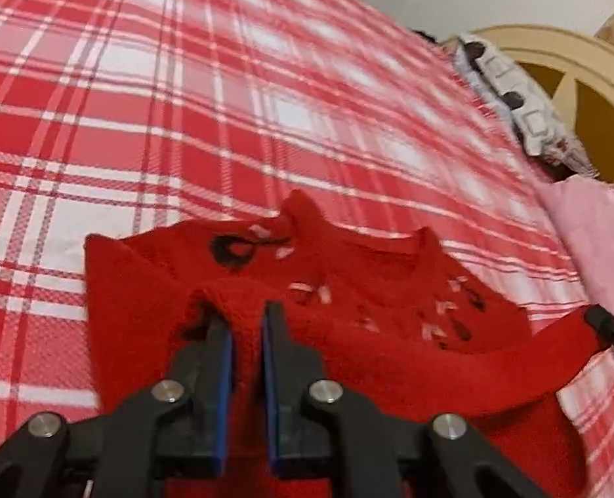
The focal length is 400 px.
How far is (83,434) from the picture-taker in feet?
0.210

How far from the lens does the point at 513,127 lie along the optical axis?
968 millimetres

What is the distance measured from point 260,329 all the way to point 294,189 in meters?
0.197

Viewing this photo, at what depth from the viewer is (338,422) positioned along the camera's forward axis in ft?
0.238

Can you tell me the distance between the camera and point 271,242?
0.783 feet

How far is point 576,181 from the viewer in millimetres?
778

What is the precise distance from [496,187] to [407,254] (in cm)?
39.6

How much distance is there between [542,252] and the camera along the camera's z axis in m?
0.591

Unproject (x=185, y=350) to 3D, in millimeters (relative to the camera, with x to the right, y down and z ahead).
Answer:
(-29, 25, 94)

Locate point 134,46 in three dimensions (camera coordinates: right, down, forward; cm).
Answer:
(-14.0, -16.8, 28.0)

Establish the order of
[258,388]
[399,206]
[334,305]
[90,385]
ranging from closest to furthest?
[258,388] → [90,385] → [334,305] → [399,206]

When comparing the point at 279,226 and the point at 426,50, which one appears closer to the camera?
the point at 279,226

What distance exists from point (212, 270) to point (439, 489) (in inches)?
6.46

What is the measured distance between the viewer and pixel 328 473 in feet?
0.231

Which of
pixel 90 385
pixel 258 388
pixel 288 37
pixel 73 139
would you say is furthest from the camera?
pixel 288 37

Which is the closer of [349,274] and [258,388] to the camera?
[258,388]

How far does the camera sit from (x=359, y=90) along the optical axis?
1.635 ft

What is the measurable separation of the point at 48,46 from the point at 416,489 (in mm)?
328

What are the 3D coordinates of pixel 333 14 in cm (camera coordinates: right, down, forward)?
(6.9, -47.8, 72.7)

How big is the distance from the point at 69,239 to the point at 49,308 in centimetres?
3.9

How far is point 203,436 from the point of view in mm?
70

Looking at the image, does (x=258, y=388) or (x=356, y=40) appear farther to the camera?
(x=356, y=40)

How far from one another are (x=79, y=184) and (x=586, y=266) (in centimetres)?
85.4
